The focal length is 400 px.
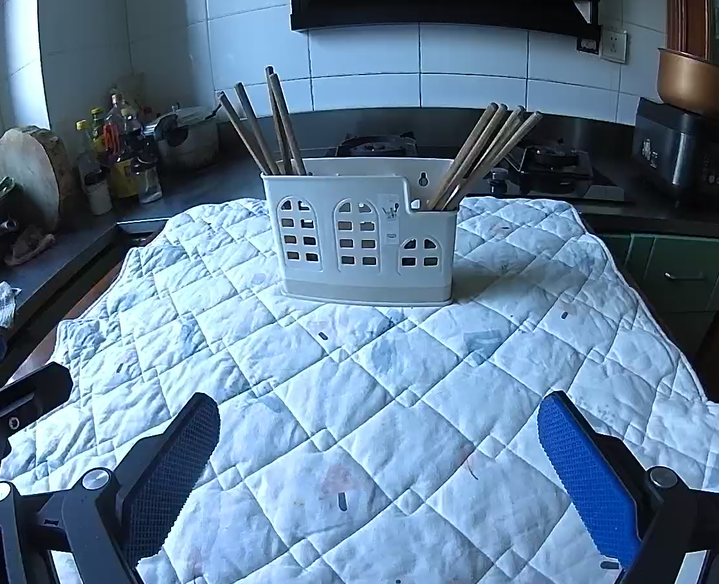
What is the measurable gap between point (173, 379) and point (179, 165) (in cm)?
88.8

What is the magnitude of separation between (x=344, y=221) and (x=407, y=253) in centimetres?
6.9

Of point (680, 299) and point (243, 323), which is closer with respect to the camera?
point (243, 323)

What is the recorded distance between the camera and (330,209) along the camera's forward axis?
0.373 meters

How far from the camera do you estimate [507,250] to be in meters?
0.503

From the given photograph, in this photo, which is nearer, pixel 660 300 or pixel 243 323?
pixel 243 323

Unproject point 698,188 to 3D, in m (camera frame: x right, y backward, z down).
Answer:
(0.791, -0.652, -0.240)

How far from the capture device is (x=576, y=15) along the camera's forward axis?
0.799 metres

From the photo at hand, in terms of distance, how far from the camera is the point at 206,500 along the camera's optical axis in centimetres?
23.6

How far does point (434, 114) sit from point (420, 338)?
2.992ft

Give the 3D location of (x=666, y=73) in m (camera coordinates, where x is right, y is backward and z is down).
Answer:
(0.748, -0.639, -0.536)

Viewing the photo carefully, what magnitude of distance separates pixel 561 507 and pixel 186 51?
4.653ft

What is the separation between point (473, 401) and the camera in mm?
301

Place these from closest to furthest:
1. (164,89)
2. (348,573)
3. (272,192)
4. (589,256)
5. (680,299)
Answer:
(348,573) → (272,192) → (589,256) → (680,299) → (164,89)

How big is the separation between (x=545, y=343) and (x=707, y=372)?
0.959 meters

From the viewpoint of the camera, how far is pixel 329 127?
1125 millimetres

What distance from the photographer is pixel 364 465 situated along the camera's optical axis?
10.29 inches

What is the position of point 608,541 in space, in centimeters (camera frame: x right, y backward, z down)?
(5.3, -6.1, 5.5)

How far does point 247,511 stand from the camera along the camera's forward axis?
231mm

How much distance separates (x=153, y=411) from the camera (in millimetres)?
305

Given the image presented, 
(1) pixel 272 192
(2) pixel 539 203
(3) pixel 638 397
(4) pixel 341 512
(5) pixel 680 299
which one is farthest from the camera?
(5) pixel 680 299

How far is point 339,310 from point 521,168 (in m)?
0.670

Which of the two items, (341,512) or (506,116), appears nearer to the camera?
(341,512)
